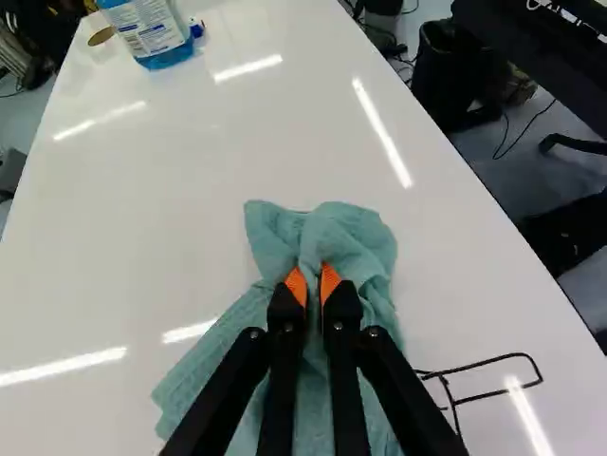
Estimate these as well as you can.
Q: Depth of the towel @ (354, 236) from the viewer, in cm?
A: Estimated at 20.3 centimeters.
Q: So how far is point (146, 177) from the towel @ (354, 236), in cm?
A: Estimated: 28.3 centimeters.
Q: Note to self: check how much farther point (518, 105) is from the camera than point (146, 177). In cm, please.
A: Just about 94.1 centimeters.
Q: I'd like the distance from the camera to point (120, 163). In cm, please.
A: Estimated at 31.1 centimeters.
Q: quick check: point (478, 130) or point (73, 199) closer to cam?
A: Point (73, 199) is the nearer one.
Q: How far does the camera sit from point (397, 50), in cm?
A: That's 151.3 centimeters.
Q: Depth of point (414, 28) from the viewer, in cm?
A: I'd estimate 165.4 centimeters.
